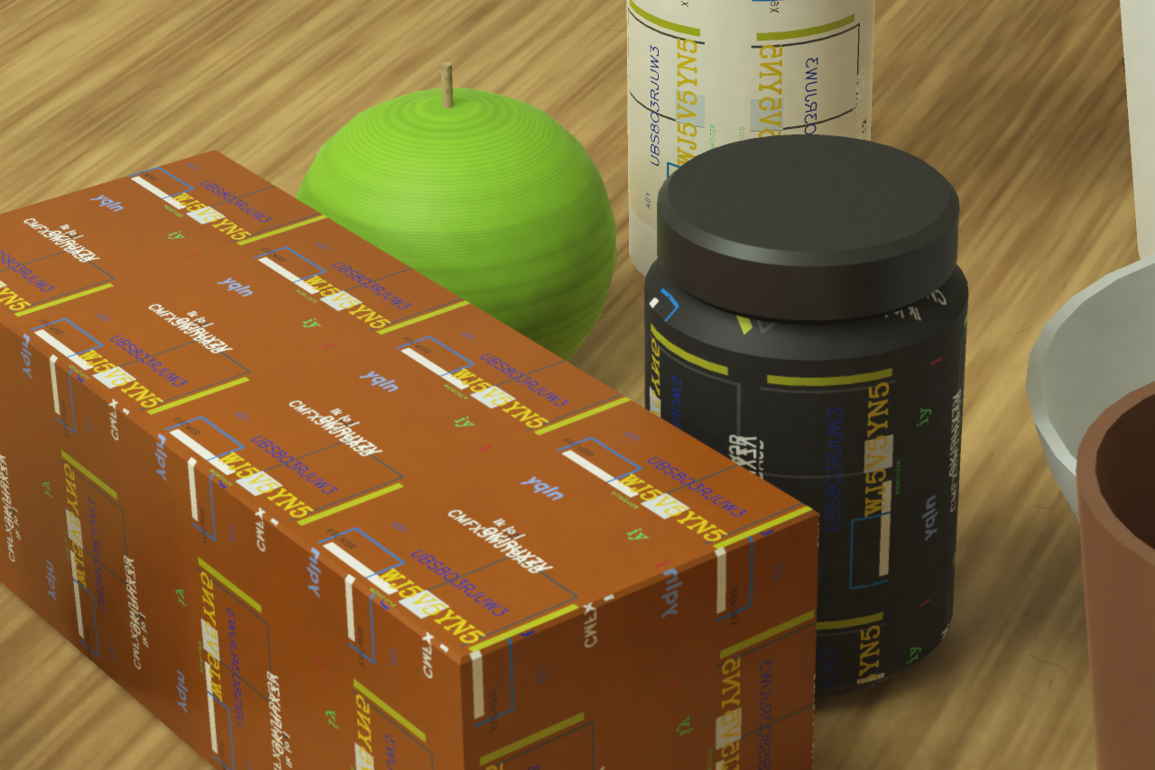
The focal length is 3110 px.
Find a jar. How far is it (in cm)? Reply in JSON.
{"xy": [825, 368], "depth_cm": 57.4}
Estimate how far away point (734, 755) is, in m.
0.556
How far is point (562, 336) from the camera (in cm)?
70.2
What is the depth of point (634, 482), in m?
0.554
